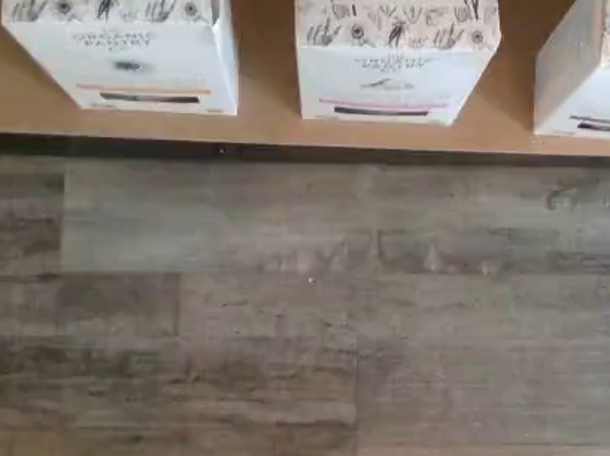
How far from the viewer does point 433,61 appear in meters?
0.55

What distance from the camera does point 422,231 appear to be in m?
0.77

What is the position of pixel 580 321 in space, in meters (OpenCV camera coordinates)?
(0.235, 0.079, 0.751)

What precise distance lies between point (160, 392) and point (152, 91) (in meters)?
0.25

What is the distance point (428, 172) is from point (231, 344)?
22.4cm

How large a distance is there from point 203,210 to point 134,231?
0.06 m

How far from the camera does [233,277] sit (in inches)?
29.98

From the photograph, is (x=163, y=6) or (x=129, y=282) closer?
(x=163, y=6)

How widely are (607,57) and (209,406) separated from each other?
0.42 metres

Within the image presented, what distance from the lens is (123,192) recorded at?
0.77 m

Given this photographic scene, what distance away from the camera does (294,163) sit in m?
0.78

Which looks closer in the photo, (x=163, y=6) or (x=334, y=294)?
(x=163, y=6)

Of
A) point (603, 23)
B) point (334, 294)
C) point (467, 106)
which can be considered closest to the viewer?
point (603, 23)

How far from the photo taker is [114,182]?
2.542ft

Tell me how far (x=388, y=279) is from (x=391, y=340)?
0.05 m

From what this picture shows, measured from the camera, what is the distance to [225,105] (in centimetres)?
68.5

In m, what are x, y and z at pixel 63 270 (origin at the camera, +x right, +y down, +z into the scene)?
(-0.199, 0.035, 0.764)

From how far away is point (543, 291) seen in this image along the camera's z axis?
0.76m

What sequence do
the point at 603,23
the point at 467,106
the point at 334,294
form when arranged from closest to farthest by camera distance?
the point at 603,23
the point at 467,106
the point at 334,294

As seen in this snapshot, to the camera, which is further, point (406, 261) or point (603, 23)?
point (406, 261)

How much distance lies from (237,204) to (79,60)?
0.22 meters

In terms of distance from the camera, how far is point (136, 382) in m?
0.75

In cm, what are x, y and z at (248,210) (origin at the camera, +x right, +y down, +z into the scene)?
(-4.8, -1.5, 77.1)
